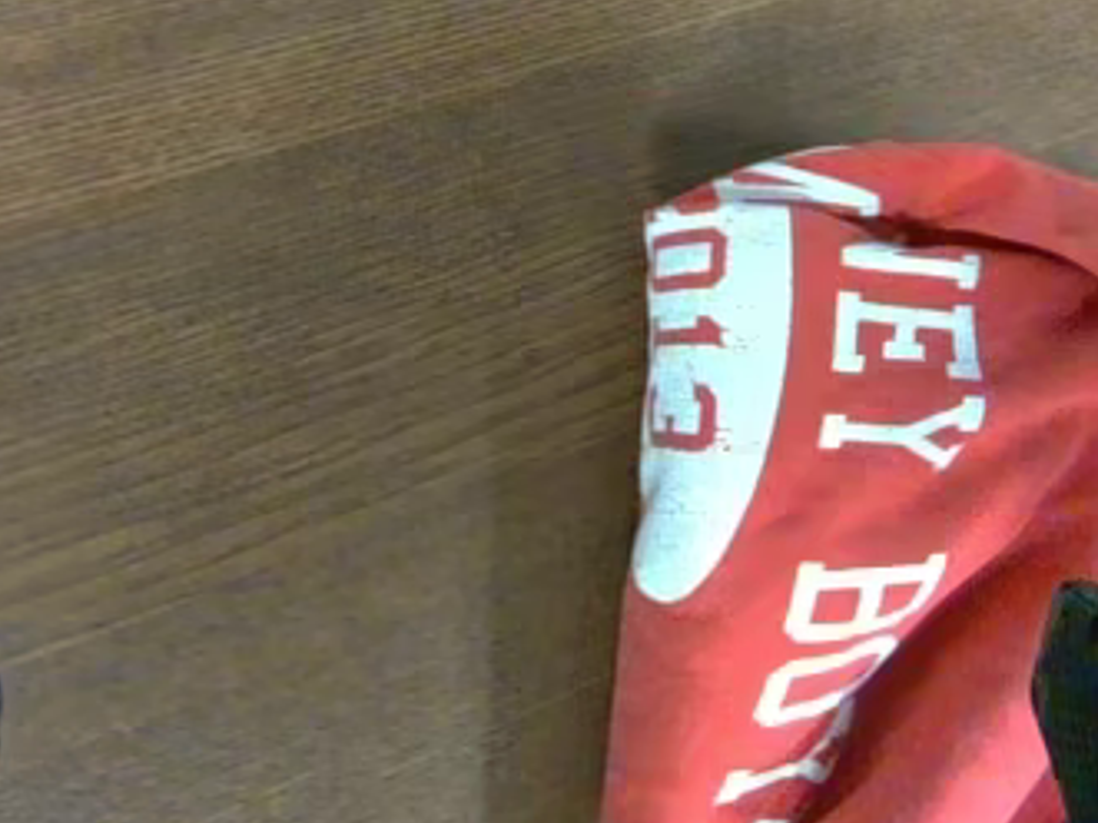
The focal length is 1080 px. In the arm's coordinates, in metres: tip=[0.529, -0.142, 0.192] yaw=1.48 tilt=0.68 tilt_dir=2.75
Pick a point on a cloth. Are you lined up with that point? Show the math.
Cloth: at (1010, 376)
Going straight down, the gripper lands at: (348, 524)
Offset right in the picture ~ 0.159 m
Offset up in the picture ~ 0.039 m
Picture right, in the arm's axes = (cos(yaw), sin(yaw)) = (cos(1.48), sin(1.48)) = (0.091, 0.996)
Picture up, in the arm's axes = (-sin(yaw), cos(yaw)) = (-0.996, 0.091)
Move = offset right * picture right + offset up * picture up = 0.159 * (0.091, 0.996) + 0.039 * (-0.996, 0.091) = (-0.024, 0.162) m
New position = tip + move = (0.529, -0.142) + (-0.024, 0.162) = (0.505, 0.020) m
Distance to move = sqrt((-0.024)**2 + 0.162**2) = 0.164 m
Lined up (within 0.02 m)? 0.164 >= 0.02, so no
